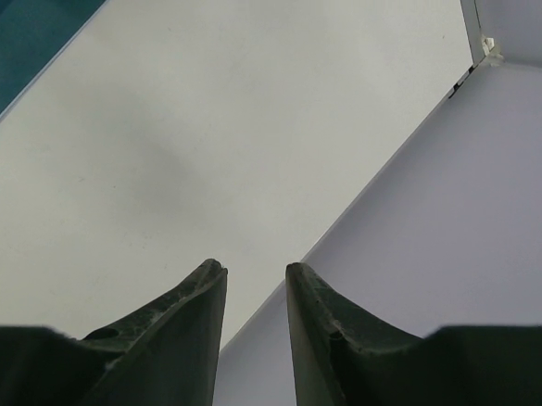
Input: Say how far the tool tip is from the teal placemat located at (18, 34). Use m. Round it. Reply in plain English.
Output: The separation between the fingertips and the teal placemat measures 0.20m.
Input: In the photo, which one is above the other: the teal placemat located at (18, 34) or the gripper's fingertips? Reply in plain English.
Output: In the photo, the teal placemat located at (18, 34) is above the gripper's fingertips.
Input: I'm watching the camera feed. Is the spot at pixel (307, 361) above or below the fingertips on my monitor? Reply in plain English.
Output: In the 2D image, the spot at pixel (307, 361) is below the fingertips.
